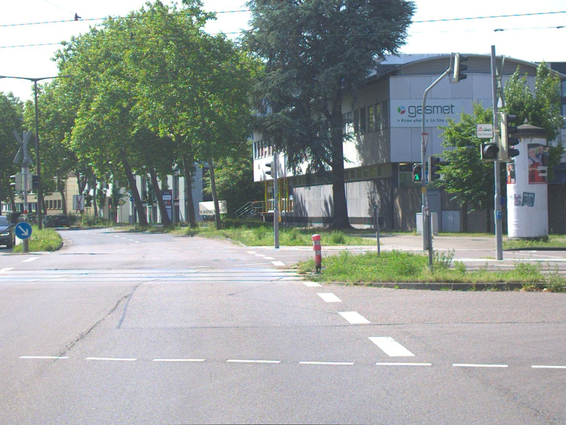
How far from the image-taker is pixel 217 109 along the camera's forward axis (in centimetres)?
6247

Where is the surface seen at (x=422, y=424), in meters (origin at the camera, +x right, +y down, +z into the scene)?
(0.96, 1.46, 8.41)

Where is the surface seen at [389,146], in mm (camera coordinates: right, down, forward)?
(6033, -3734, 68727)

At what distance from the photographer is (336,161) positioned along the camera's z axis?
66328 mm

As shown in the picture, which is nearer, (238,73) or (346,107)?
(238,73)

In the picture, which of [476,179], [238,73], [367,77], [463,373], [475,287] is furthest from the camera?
[367,77]

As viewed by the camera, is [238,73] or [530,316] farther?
[238,73]

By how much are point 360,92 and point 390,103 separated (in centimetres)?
409

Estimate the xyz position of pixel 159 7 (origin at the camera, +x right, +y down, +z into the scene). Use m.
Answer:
(-7.60, -12.49, 74.39)

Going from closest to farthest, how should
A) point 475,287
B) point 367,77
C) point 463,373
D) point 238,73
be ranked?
point 463,373 < point 475,287 < point 238,73 < point 367,77

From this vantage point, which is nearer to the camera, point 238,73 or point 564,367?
point 564,367

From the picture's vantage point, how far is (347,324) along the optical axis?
49.0 feet

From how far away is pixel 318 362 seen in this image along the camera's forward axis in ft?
37.5

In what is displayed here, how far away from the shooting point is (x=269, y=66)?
6298 cm

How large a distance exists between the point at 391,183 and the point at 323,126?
6.25m

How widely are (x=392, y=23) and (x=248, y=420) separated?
57.8 meters

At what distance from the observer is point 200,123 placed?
64.1 meters

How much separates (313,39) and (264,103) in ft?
14.5

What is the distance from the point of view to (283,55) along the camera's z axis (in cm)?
6676

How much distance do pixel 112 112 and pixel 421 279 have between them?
53.8 metres

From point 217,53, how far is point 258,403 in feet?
172

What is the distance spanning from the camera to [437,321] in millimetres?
15071

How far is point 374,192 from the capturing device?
243 ft
